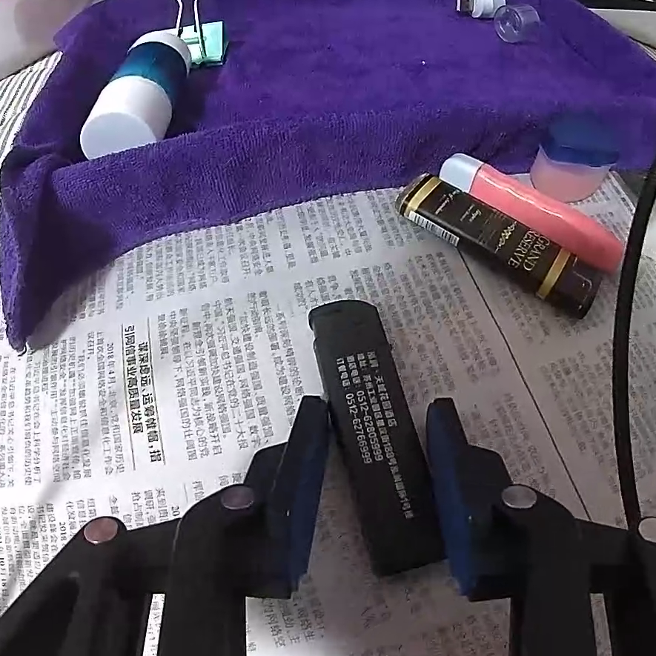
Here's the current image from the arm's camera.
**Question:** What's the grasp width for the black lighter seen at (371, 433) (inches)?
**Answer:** Roughly 0.8 inches

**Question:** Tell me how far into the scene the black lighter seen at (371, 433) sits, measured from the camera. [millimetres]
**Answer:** Roughly 111 millimetres

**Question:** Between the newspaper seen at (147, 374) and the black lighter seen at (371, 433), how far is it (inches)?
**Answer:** Roughly 2.9 inches

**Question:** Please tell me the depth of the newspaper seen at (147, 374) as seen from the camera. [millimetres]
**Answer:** Roughly 129 millimetres

